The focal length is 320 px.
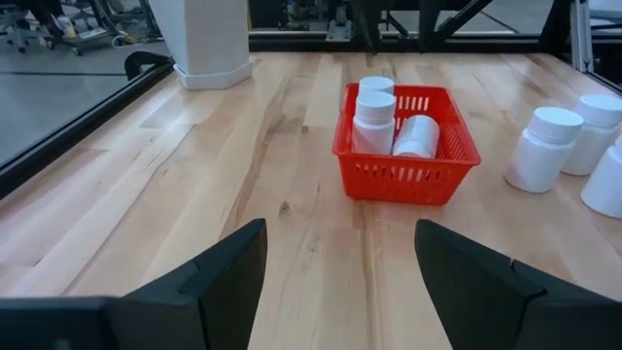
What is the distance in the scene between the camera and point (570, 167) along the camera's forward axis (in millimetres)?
305

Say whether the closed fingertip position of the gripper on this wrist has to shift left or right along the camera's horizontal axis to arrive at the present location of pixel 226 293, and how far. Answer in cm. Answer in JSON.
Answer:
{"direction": "left", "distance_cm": 2.9}

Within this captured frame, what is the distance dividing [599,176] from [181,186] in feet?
1.231

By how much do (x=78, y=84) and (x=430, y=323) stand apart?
11.243 feet

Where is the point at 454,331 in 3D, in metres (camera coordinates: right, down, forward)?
(0.037, 0.040, 0.082)

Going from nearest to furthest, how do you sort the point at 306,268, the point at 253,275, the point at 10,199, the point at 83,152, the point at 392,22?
the point at 253,275
the point at 306,268
the point at 10,199
the point at 83,152
the point at 392,22

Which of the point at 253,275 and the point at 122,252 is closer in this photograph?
the point at 253,275

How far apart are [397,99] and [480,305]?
12.18 inches

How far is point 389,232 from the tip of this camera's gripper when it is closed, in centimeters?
15.7

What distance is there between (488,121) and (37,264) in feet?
1.599

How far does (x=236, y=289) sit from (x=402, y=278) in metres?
0.173

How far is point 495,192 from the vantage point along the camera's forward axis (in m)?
0.291

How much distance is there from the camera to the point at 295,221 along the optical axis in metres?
0.270

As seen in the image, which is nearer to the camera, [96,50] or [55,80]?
[55,80]

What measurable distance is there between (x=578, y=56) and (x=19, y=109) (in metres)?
3.287

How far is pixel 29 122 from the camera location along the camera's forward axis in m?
2.199

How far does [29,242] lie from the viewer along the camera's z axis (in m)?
0.259

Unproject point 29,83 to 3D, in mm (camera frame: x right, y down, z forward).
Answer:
(-2525, -840, 2768)

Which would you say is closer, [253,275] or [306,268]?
[253,275]

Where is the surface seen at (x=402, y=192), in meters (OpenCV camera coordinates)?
(0.076, 0.013, 0.270)

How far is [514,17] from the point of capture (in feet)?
2.142

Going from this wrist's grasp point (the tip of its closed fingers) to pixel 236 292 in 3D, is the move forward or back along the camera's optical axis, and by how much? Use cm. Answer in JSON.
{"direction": "back", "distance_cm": 3.4}

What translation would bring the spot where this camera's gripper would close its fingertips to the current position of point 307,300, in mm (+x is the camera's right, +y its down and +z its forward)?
(-14, 63, 101)

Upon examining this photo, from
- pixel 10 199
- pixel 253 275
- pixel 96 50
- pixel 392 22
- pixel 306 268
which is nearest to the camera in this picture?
pixel 253 275

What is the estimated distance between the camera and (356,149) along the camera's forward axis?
30.2 centimetres

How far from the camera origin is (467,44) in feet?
2.030

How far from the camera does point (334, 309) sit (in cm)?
20.5
